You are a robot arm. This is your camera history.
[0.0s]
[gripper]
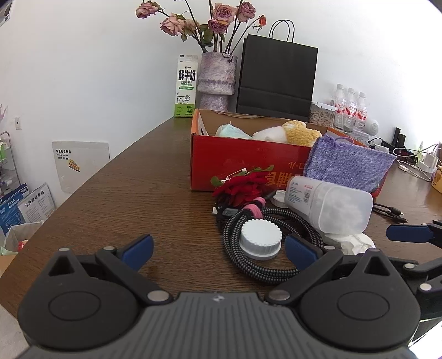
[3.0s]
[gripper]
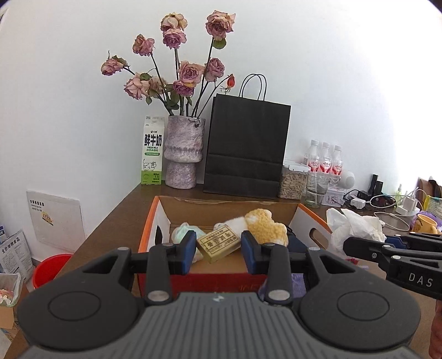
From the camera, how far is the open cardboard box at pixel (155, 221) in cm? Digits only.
32.7
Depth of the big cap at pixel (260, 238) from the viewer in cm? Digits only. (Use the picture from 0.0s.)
16.8
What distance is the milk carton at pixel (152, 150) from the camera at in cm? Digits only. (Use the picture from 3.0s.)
66.1
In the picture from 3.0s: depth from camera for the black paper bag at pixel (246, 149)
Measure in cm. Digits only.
66.3
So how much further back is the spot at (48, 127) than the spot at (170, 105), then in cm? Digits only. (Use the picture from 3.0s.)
9.1
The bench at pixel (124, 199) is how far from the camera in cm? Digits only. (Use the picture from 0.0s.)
22.8
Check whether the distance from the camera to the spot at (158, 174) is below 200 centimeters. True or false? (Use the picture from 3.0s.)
True.
